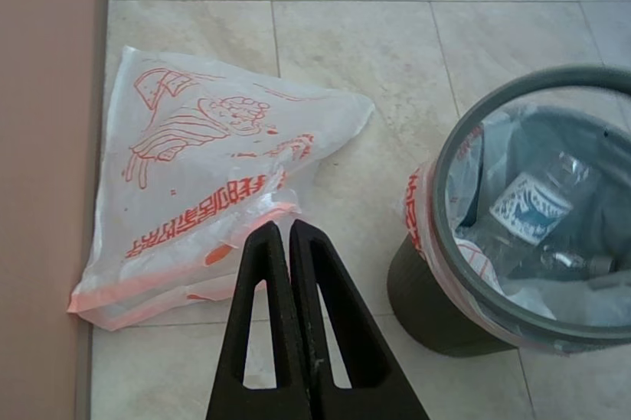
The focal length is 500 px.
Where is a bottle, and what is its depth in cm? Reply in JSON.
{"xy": [555, 183], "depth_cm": 55.6}
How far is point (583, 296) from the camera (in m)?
0.479
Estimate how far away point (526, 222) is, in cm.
52.8
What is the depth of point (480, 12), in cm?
99.0
